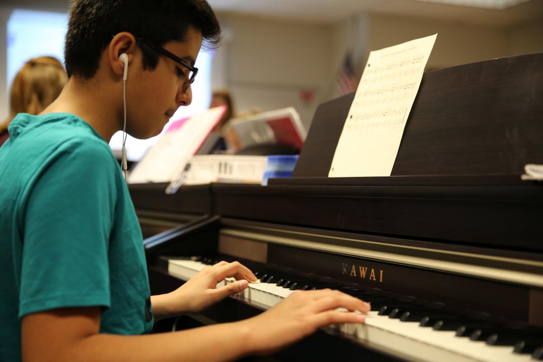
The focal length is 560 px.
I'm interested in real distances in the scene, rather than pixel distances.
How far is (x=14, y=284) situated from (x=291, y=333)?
0.48 metres

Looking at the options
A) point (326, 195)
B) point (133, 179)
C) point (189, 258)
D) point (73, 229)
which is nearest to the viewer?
point (73, 229)

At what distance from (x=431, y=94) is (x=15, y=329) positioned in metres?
1.04

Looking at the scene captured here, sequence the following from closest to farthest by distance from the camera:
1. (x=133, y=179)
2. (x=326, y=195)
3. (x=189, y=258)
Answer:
(x=326, y=195)
(x=189, y=258)
(x=133, y=179)

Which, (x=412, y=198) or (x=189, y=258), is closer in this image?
(x=412, y=198)

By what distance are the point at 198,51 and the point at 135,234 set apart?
415 millimetres

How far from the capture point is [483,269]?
1023 mm

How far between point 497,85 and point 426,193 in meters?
0.32

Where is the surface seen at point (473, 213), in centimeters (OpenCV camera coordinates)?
(37, 6, 104)

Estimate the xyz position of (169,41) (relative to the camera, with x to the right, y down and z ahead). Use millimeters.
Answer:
(-195, -265, 1061)

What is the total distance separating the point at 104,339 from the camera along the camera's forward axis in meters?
0.84

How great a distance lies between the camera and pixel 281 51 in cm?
806

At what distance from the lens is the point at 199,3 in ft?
3.65

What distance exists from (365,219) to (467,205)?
29cm

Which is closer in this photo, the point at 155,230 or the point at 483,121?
the point at 483,121

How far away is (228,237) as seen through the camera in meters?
1.91

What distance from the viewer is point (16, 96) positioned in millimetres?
3049

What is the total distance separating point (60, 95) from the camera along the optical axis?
1.07m

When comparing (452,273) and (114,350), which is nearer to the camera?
(114,350)

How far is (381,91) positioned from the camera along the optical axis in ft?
5.03

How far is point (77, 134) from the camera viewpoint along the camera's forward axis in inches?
34.3

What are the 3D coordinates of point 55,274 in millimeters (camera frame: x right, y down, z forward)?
(-311, 135, 806)

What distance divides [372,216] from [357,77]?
6453mm
